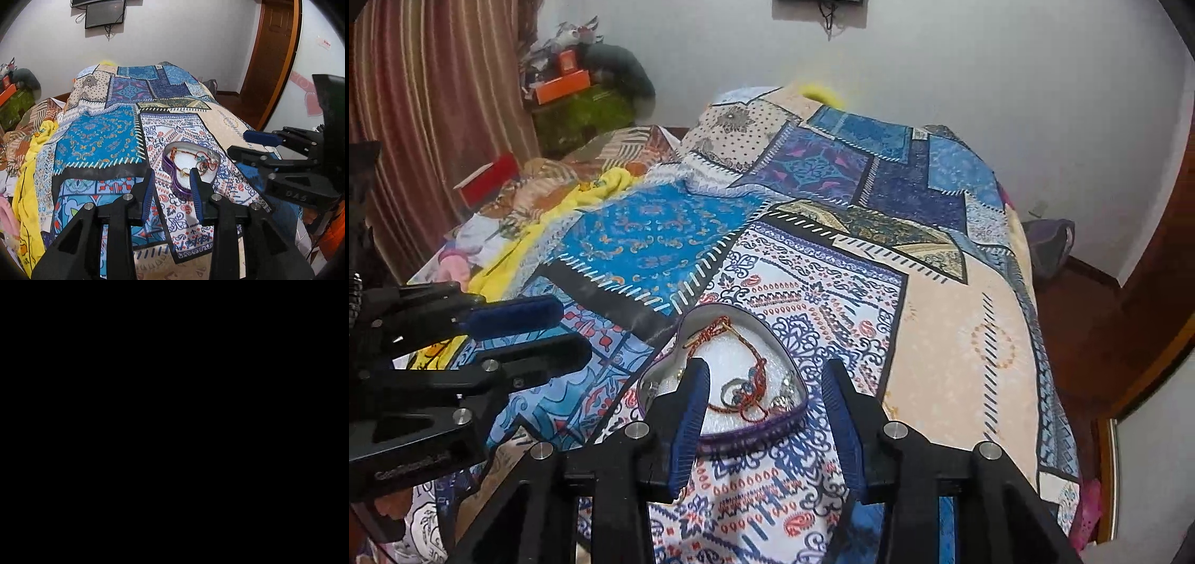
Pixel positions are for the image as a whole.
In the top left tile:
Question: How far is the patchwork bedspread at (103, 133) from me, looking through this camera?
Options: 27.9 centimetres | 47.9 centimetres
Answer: 27.9 centimetres

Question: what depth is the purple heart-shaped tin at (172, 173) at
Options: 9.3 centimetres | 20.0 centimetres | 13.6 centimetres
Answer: 20.0 centimetres

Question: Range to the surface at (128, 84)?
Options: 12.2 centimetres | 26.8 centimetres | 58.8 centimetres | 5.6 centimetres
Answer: 58.8 centimetres

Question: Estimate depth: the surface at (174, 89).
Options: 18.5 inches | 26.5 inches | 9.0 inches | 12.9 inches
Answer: 26.5 inches

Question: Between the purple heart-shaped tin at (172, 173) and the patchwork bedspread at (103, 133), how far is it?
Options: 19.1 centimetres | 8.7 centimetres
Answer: 19.1 centimetres

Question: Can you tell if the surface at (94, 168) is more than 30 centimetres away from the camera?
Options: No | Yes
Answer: No

